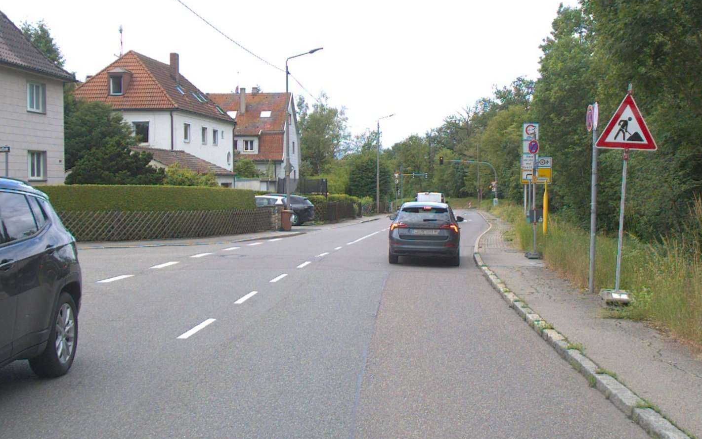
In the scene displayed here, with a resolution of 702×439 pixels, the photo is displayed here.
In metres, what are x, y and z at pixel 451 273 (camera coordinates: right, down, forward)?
(2.16, 1.10, 17.15)

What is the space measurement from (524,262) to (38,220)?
44.5 feet

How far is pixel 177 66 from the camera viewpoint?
58405 millimetres

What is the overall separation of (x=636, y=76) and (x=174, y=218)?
16.8 meters

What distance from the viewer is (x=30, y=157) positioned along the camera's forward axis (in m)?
34.6

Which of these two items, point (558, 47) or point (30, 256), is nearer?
point (30, 256)

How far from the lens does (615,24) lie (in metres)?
17.2

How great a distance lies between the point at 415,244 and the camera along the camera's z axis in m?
18.2

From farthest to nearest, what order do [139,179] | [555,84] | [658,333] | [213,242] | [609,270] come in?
[555,84], [139,179], [213,242], [609,270], [658,333]

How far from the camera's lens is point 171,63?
58.3 metres

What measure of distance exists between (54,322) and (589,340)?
5.34 m

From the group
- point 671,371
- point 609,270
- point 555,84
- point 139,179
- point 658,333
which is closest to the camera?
point 671,371

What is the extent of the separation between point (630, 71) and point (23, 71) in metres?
25.3

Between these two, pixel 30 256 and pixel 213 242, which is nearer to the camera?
pixel 30 256

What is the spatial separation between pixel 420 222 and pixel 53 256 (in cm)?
1227

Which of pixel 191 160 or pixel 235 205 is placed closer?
pixel 235 205

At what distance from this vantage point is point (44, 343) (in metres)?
6.55

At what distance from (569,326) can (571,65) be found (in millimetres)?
35561

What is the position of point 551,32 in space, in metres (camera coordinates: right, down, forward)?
(13.80, -12.24, 54.32)

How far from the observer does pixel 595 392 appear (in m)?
6.61

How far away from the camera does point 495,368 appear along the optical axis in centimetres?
757

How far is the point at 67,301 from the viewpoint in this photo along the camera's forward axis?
689cm

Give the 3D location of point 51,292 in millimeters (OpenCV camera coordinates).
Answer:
(-2409, 559, 6500)
